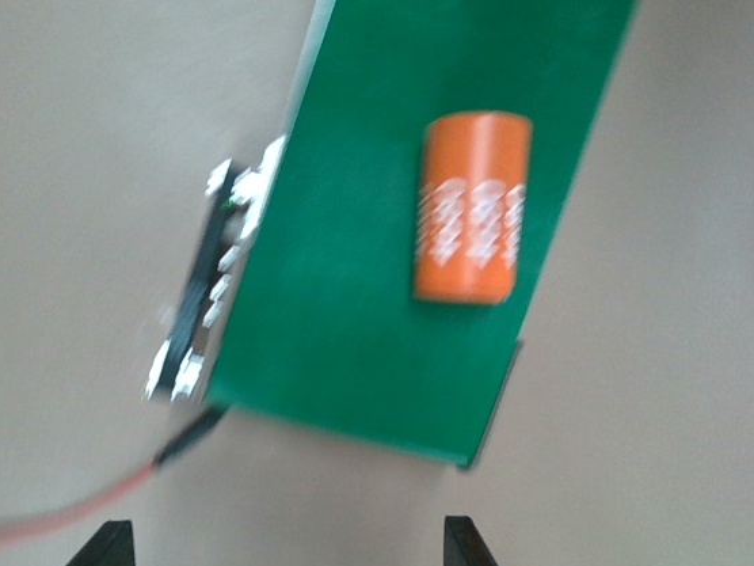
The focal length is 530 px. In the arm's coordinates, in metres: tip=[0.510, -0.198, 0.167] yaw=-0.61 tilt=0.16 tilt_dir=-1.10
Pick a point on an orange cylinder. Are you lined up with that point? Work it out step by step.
Orange cylinder: at (476, 152)
Going straight down, the gripper lands at: (274, 418)
Error right in the image ≈ 0.094 m
Error up in the image ≈ 0.128 m
Image right, in the arm's axes = (cos(yaw), sin(yaw)) = (cos(-0.61), sin(-0.61)) = (0.820, -0.573)
Image up, in the arm's axes = (-sin(yaw), cos(yaw)) = (0.573, 0.820)
Move = error right · image right + error up · image up = 0.094 · (0.820, -0.573) + 0.128 · (0.573, 0.820) = (0.150, 0.051) m
Goal = tip + move = (0.510, -0.198) + (0.150, 0.051) = (0.660, -0.147) m
Distance to move = √(0.150² + 0.051²) = 0.158 m
Lined up (within 0.02 m)? 0.158 ≥ 0.02, so no
